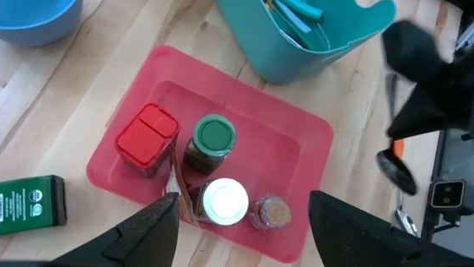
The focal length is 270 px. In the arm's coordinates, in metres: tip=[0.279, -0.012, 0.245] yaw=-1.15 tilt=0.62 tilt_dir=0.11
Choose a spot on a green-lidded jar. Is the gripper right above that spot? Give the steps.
Green-lidded jar: pixel (212, 143)
Spot straight below the gripper: (193, 214)
Error right in the image ~ 0.012 m
Error up in the image ~ 0.068 m
Image right, in the arm's axes = (cos(yaw), sin(yaw)) = (cos(-1.15), sin(-1.15)) = (0.408, -0.913)
Image up, in the arm's axes = (-sin(yaw), cos(yaw)) = (0.913, 0.408)
Move = error right * image right + error up * image up = 0.012 * (0.408, -0.913) + 0.068 * (0.913, 0.408) = (0.067, 0.017) m
New position = tip + move = (0.279, -0.012) + (0.067, 0.017) = (0.346, 0.005) m
Length of the move = sqrt(0.067**2 + 0.017**2) = 0.069 m
Lined up (within 0.02 m)? 0.069 >= 0.02, so no
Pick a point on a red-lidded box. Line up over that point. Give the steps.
Red-lidded box: pixel (146, 139)
Spot straight below the gripper: (193, 214)
Error right in the image ~ -0.053 m
Error up in the image ~ 0.075 m
Image right, in the arm's axes = (cos(yaw), sin(yaw)) = (cos(-1.15), sin(-1.15)) = (0.408, -0.913)
Image up, in the arm's axes = (-sin(yaw), cos(yaw)) = (0.913, 0.408)
Move = error right * image right + error up * image up = -0.053 * (0.408, -0.913) + 0.075 * (0.913, 0.408) = (0.047, 0.079) m
New position = tip + move = (0.279, -0.012) + (0.047, 0.079) = (0.326, 0.067) m
Length of the move = sqrt(0.047**2 + 0.079**2) = 0.092 m
Already lined up (within 0.02 m)? 0.092 >= 0.02, so no
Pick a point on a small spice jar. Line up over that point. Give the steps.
Small spice jar: pixel (270, 212)
Spot straight below the gripper: (193, 214)
Error right in the image ~ 0.091 m
Error up in the image ~ 0.003 m
Image right, in the arm's axes = (cos(yaw), sin(yaw)) = (cos(-1.15), sin(-1.15)) = (0.408, -0.913)
Image up, in the arm's axes = (-sin(yaw), cos(yaw)) = (0.913, 0.408)
Move = error right * image right + error up * image up = 0.091 * (0.408, -0.913) + 0.003 * (0.913, 0.408) = (0.040, -0.082) m
New position = tip + move = (0.279, -0.012) + (0.040, -0.082) = (0.319, -0.094) m
Length of the move = sqrt(0.040**2 + (-0.082)**2) = 0.091 m
Already lined up (within 0.02 m)? 0.091 >= 0.02, so no
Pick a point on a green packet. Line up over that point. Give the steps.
Green packet: pixel (18, 205)
Spot straight below the gripper: (193, 214)
Error right in the image ~ -0.185 m
Error up in the image ~ 0.008 m
Image right, in the arm's axes = (cos(yaw), sin(yaw)) = (cos(-1.15), sin(-1.15)) = (0.408, -0.913)
Image up, in the arm's axes = (-sin(yaw), cos(yaw)) = (0.913, 0.408)
Move = error right * image right + error up * image up = -0.185 * (0.408, -0.913) + 0.008 * (0.913, 0.408) = (-0.068, 0.172) m
New position = tip + move = (0.279, -0.012) + (-0.068, 0.172) = (0.211, 0.160) m
Length of the move = sqrt((-0.068)**2 + 0.172**2) = 0.185 m
Already lined up (within 0.02 m)? 0.185 >= 0.02, so no
